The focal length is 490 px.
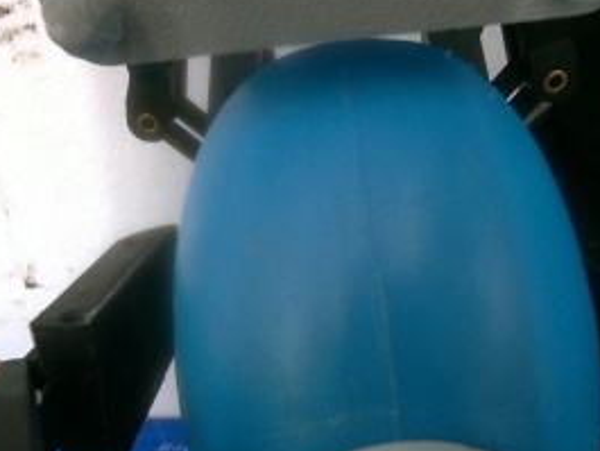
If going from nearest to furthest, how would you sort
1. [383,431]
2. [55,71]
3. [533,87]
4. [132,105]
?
1. [383,431]
2. [533,87]
3. [132,105]
4. [55,71]

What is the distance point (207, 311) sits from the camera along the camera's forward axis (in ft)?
0.228

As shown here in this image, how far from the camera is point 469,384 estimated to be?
62mm

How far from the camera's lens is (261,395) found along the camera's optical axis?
2.52 inches

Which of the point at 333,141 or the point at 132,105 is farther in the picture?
the point at 132,105

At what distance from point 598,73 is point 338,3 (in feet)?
1.158

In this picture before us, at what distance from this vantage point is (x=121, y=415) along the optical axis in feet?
0.264

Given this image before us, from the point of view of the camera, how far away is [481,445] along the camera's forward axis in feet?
0.202

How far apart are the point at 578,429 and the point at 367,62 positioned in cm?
6.0

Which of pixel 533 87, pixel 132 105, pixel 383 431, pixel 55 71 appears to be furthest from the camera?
pixel 55 71

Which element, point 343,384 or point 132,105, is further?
point 132,105

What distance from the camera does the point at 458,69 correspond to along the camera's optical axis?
7.8 cm

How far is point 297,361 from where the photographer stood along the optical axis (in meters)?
0.063

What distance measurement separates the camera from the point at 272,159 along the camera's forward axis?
0.071 meters

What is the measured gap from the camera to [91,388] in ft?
0.244

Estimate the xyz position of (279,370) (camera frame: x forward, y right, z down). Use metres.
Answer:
(0.064, -0.003, 0.019)

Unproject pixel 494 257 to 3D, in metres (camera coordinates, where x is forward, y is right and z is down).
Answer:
(0.064, 0.026, 0.004)

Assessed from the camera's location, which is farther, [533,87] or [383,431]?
[533,87]

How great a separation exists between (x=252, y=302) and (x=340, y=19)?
0.043m

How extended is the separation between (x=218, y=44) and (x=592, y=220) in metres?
0.372

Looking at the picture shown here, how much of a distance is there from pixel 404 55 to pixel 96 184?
21.2 centimetres

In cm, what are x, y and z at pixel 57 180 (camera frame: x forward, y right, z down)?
(25.3, -12.4, -2.3)

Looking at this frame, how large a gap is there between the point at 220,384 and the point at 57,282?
233 mm
